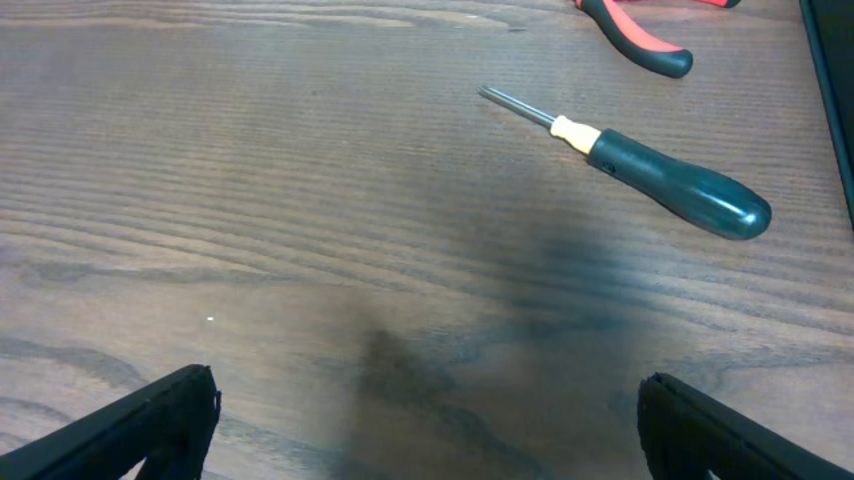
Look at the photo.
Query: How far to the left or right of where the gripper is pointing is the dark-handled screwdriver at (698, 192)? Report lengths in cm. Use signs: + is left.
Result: -11.3
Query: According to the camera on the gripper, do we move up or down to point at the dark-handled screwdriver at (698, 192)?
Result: up
